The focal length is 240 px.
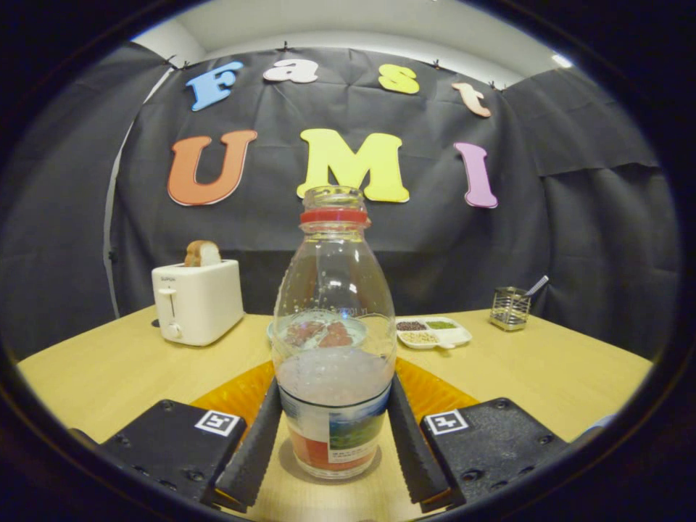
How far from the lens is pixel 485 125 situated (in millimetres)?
761

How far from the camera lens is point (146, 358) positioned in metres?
0.253

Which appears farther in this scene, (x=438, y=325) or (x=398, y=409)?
(x=438, y=325)

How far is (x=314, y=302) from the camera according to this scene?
88 mm

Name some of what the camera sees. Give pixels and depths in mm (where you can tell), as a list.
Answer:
- divided dish (435, 332): 449 mm
- orange coaster (240, 394): 86 mm
- wooden table (552, 370)
- bottle (333, 340): 85 mm
- white toaster (196, 301): 340 mm

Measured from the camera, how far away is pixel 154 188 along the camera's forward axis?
56.9cm

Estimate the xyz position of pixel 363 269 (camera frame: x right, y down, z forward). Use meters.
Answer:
(0.006, 0.004, 0.095)

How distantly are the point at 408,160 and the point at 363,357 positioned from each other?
0.774 m

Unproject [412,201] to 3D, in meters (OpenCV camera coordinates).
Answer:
(0.201, -0.209, 0.695)

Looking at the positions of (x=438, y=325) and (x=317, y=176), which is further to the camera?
(x=317, y=176)

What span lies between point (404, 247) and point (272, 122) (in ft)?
2.114

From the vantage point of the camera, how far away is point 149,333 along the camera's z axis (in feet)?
1.150

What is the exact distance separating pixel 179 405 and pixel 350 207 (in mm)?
118

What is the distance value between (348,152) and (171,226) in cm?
61.7

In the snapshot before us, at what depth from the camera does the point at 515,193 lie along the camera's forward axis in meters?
0.765

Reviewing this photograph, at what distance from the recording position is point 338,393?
81 millimetres

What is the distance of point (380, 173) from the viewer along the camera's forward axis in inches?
27.07

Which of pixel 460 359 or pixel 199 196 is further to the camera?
pixel 199 196
